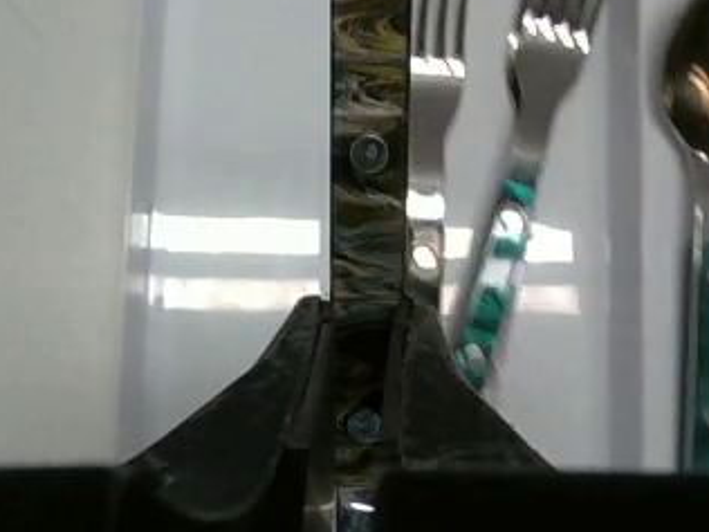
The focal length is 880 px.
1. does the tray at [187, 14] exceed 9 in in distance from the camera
Yes
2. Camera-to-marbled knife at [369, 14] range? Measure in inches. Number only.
4.4
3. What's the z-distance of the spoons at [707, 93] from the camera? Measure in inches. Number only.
11.5
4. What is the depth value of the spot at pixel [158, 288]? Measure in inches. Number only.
11.6
